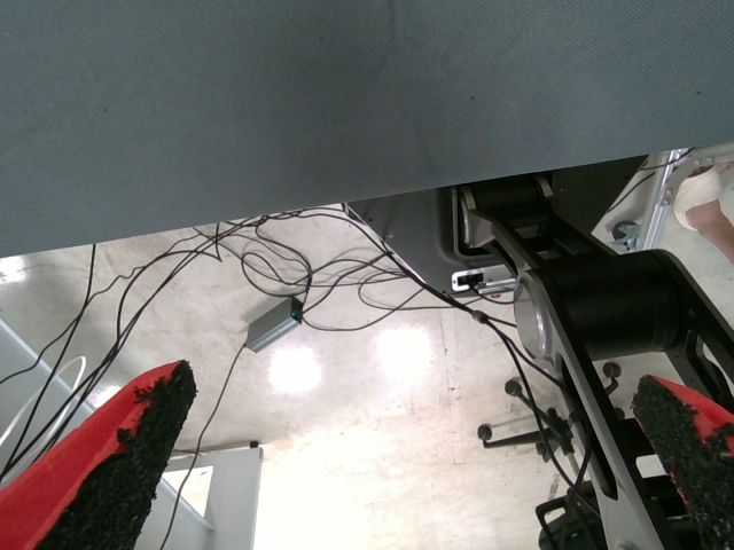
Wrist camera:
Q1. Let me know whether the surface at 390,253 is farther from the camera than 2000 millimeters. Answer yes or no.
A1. No

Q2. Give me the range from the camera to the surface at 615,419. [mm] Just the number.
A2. 399

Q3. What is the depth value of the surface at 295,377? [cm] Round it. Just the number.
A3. 162

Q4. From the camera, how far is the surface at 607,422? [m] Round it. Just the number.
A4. 0.40

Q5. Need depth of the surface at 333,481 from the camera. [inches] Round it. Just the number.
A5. 85

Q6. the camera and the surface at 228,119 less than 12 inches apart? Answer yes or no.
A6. Yes

